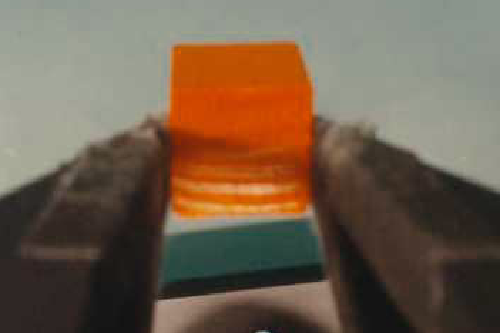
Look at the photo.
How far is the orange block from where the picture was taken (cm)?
14.1
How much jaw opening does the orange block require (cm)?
2.2
